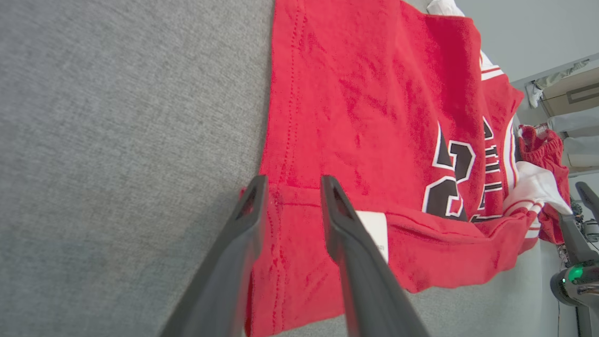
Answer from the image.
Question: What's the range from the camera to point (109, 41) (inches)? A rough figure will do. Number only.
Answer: 4

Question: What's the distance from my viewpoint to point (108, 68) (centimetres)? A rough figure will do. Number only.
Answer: 9

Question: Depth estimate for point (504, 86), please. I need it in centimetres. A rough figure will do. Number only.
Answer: 33

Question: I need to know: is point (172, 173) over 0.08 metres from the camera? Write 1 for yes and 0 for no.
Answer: 1

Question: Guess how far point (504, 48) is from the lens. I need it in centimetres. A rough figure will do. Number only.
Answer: 71

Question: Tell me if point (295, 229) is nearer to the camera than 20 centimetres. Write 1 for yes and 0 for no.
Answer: 1

